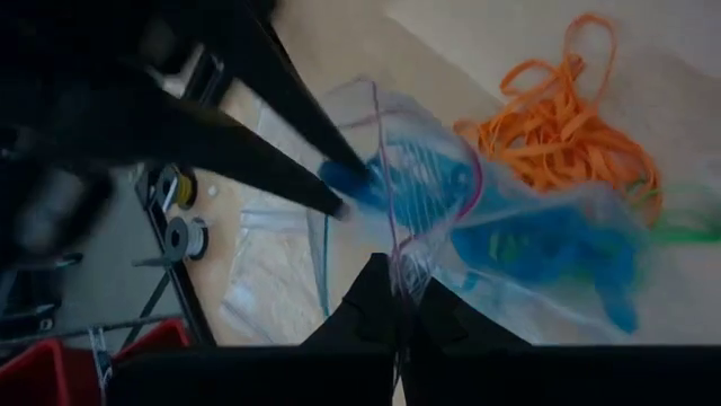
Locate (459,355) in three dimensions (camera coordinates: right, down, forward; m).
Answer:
(0.015, 0.023, 0.055)

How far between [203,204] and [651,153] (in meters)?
0.553

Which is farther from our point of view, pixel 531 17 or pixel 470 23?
pixel 470 23

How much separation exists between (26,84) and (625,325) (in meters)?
0.315

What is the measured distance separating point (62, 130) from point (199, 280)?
507 millimetres

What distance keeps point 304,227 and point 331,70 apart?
0.610 ft

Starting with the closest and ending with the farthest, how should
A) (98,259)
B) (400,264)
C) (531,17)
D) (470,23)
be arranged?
(400,264) → (531,17) → (470,23) → (98,259)

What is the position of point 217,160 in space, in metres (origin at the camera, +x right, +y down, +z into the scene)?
(-0.045, -0.014, 0.112)

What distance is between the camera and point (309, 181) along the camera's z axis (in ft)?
0.399

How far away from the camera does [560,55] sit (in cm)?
27.8

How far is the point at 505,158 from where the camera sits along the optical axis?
0.284m

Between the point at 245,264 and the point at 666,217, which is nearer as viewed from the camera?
the point at 666,217

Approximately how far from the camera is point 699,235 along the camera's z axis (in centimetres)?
22.1

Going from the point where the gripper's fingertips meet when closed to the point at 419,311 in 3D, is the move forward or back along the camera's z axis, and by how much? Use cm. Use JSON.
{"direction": "back", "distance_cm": 3.6}

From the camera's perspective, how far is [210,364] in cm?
3.5

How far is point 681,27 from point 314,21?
36.0 centimetres

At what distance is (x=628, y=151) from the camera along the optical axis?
240 millimetres

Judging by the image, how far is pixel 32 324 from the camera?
3.057 meters

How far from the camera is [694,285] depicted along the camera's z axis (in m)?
0.221

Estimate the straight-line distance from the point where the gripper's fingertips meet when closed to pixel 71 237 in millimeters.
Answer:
127

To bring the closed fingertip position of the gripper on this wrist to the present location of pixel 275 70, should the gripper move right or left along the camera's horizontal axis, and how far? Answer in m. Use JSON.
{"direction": "left", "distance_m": 0.036}

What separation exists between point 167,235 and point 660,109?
0.610 metres

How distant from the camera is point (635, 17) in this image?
25.2 cm

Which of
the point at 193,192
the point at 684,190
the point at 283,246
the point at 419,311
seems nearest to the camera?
the point at 419,311

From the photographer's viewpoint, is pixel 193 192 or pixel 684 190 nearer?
pixel 684 190

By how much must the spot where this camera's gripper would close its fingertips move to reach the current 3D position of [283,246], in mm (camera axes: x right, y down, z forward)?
(-108, 30, 339)

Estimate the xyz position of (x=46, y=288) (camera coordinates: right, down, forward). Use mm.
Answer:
(-2863, 741, 3263)
